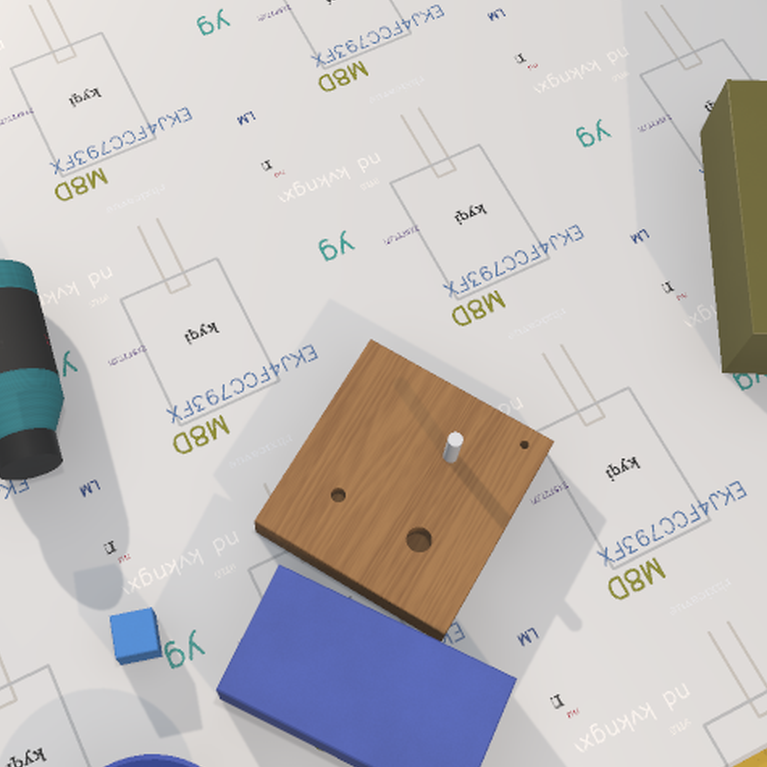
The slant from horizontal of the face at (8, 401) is 26°.
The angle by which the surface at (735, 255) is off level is 90°.
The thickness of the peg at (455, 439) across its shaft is 0.007m.
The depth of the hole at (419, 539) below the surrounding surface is 0.012m.
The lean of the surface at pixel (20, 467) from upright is 1°.
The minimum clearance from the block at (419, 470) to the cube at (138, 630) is 0.059m.
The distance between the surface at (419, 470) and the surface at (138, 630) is 0.145m.
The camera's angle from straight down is 21°.
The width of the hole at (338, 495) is 0.007m.
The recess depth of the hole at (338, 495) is 0.009m.
